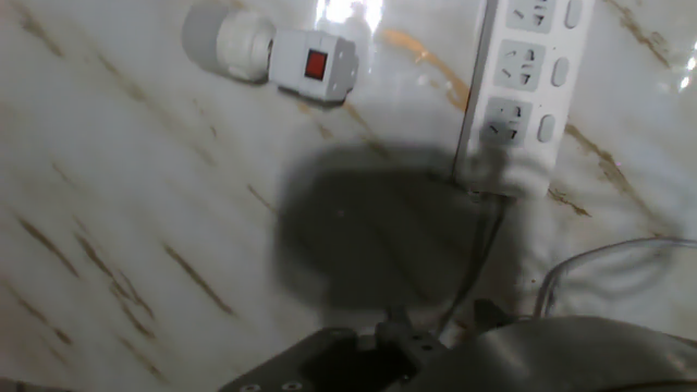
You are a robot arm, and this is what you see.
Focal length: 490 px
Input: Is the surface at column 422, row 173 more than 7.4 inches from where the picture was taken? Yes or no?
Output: Yes.
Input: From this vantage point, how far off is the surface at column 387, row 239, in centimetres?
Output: 43.1 centimetres.
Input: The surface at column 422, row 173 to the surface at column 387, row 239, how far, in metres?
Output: 0.065 metres.
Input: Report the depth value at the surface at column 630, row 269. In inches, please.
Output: 17.4 inches.
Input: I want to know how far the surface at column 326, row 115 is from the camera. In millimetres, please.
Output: 403 millimetres.
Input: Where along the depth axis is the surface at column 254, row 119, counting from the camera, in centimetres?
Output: 40.3 centimetres.
